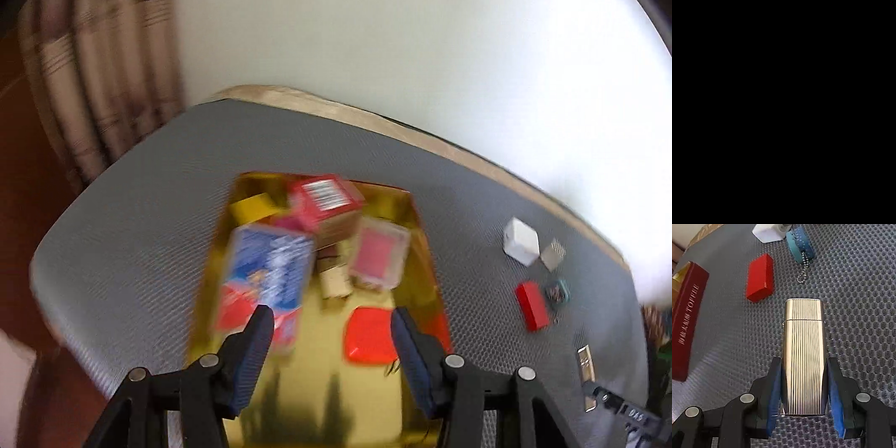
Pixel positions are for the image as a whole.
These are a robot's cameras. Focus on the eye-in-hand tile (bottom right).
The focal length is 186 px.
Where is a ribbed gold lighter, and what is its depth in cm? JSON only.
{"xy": [803, 352], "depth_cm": 11.3}
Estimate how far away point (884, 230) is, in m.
0.21
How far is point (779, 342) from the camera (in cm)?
20.9
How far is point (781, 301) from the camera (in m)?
0.23
